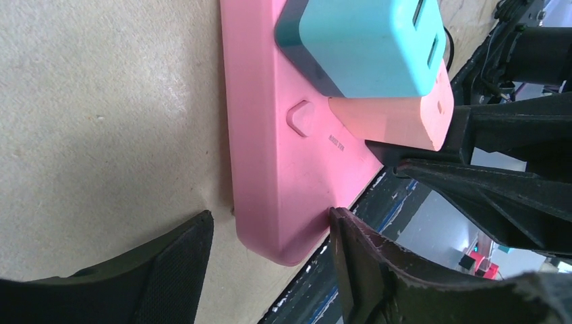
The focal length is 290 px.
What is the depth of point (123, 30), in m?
0.10
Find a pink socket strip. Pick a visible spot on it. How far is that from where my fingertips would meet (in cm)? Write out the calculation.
Where the fingertips would meet: at (274, 212), depth ≈ 14.8 cm
Pink socket strip: at (406, 121), depth ≈ 11.6 cm
Ahead = object depth − fingertip depth = 11.6 − 14.8 = -3.2 cm
Right of the fingertips ≈ 5.4 cm
Down from the fingertips ≈ -4.1 cm
Straight-line distance = √(ahead² + right² + down²) = √((-3.2)² + 5.4² + (-4.1)²) = 7.5 cm
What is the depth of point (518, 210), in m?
0.14
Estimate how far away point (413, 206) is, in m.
0.34
